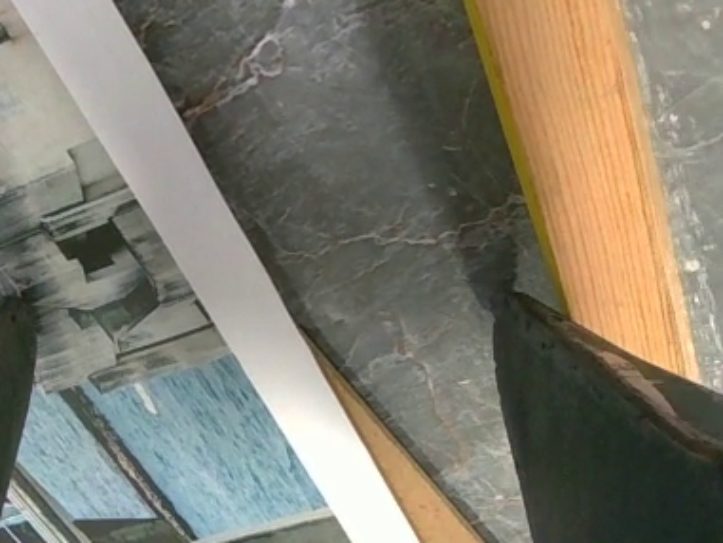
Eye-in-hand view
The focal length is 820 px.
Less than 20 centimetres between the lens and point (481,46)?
Yes.
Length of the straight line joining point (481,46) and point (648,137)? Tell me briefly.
Around 3.3 centimetres.
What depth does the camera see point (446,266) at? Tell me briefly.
Maybe 15.0 centimetres.
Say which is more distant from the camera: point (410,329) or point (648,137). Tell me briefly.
The more distant is point (410,329).
